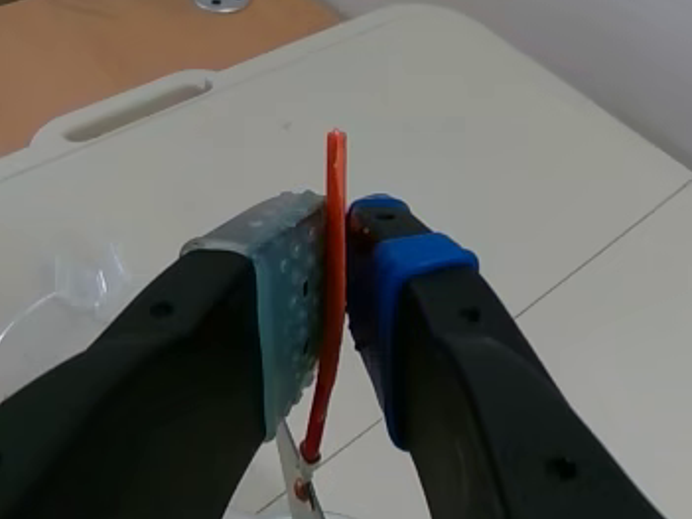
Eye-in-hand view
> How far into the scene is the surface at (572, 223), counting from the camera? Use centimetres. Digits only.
48.2
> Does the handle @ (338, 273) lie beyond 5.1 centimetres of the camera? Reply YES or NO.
YES.
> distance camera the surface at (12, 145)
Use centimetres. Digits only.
78.0
